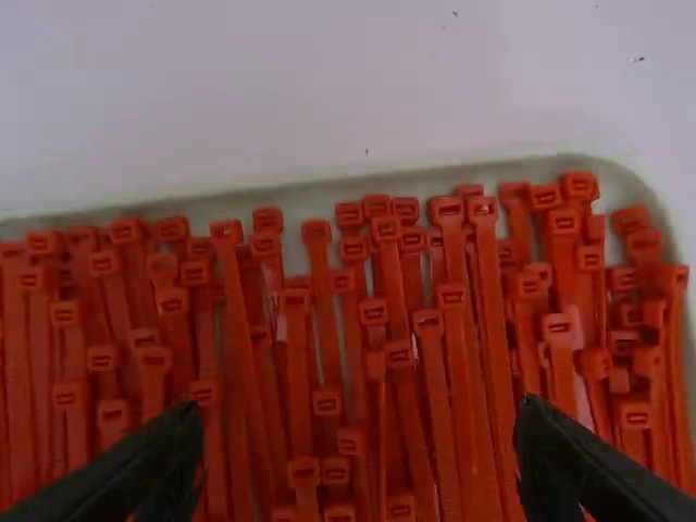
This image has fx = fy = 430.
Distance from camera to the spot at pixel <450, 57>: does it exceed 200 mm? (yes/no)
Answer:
No.
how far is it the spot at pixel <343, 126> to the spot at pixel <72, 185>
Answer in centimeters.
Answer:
~9.7 cm.
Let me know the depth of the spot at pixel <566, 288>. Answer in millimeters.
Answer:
~134 mm.
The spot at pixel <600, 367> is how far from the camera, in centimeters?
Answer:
~12.6 cm.
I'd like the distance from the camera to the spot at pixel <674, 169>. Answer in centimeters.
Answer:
~15.1 cm.
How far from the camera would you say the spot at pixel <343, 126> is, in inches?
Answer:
~6.0 in.
